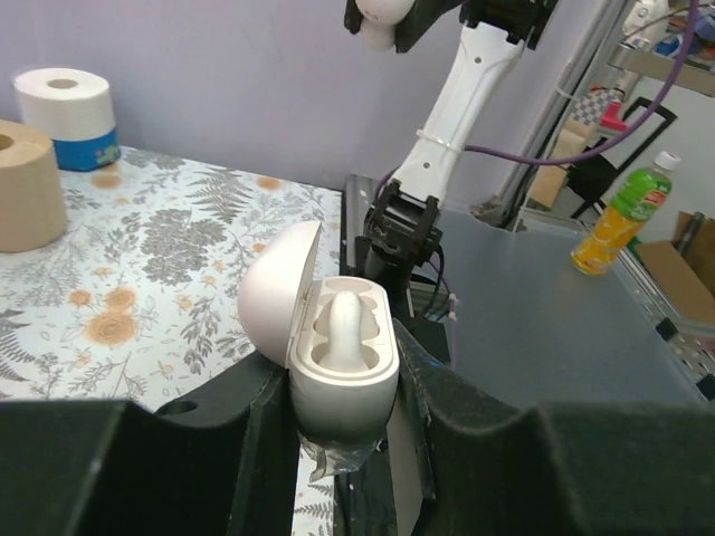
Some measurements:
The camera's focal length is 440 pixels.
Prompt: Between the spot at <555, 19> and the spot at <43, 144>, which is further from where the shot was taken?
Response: The spot at <555, 19>, it's more distant.

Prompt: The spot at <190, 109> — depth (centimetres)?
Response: It's about 71.5 centimetres away.

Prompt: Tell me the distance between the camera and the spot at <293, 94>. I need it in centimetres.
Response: Its depth is about 70.4 centimetres.

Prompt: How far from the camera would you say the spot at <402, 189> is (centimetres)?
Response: Around 48.7 centimetres.

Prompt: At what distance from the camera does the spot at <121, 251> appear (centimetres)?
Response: The camera is 52.6 centimetres from the spot at <121, 251>.

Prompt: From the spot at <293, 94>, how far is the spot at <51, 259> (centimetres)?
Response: They're about 42.5 centimetres apart.

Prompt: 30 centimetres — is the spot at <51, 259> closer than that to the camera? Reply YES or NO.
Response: NO

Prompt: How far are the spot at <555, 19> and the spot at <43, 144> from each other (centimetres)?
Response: That's roughly 70.0 centimetres.

